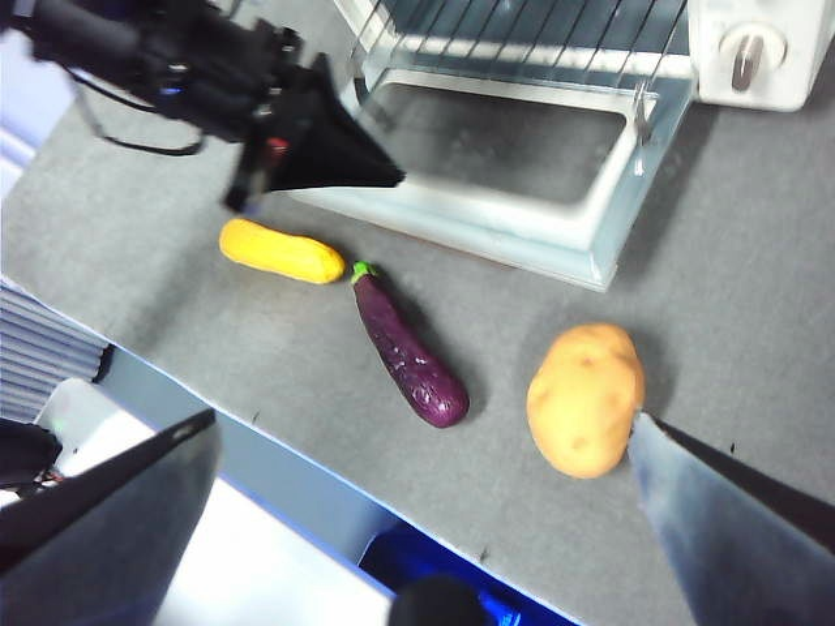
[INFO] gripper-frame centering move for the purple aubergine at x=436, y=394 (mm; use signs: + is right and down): [6, 122]
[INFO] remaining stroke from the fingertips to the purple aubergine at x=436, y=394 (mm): 232
